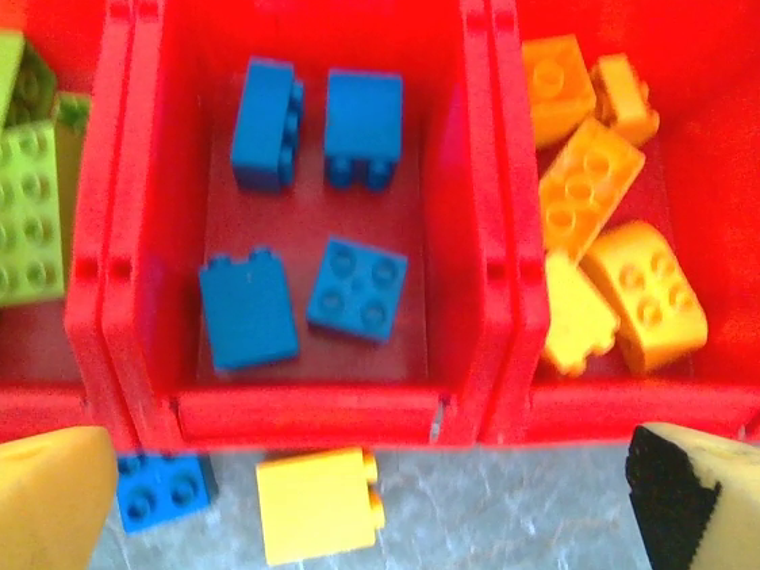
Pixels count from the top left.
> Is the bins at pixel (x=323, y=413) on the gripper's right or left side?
Left, no doubt.
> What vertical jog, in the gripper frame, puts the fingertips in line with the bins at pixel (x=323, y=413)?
Shift 0.054 m down.
